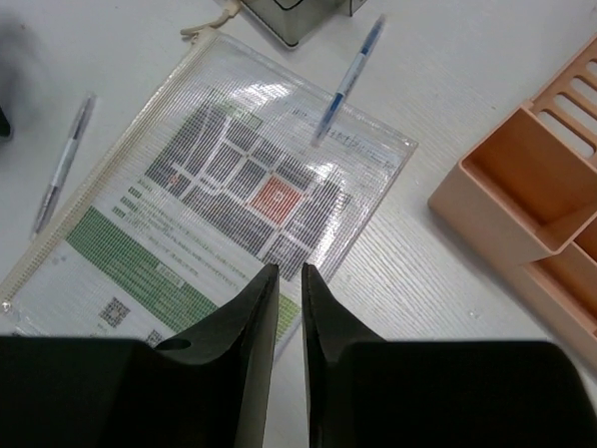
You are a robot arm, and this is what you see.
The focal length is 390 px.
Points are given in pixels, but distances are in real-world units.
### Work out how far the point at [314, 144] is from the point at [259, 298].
about 0.266 m

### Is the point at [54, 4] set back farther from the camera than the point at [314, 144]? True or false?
true

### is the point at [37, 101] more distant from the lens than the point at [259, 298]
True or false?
true

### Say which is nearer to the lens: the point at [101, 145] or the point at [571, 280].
the point at [571, 280]

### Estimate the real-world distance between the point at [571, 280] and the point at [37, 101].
about 0.508 m

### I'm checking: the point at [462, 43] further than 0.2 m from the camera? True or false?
true

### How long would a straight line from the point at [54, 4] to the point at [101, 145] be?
about 0.182 m

